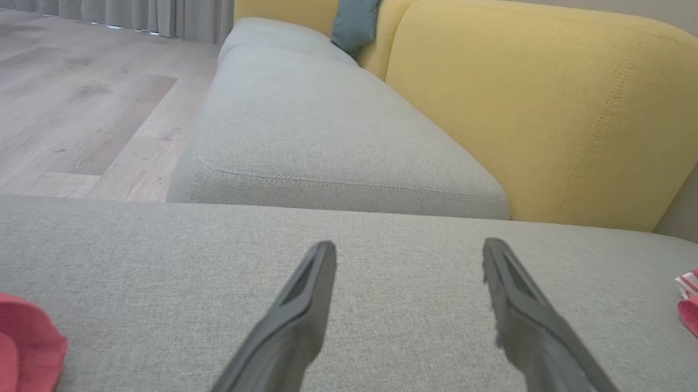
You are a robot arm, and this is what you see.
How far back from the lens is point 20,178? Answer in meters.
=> 1.040 m
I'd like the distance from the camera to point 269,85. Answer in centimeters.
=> 87.5 cm
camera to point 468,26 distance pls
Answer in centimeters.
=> 96.8 cm
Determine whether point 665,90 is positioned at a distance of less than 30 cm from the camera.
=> no
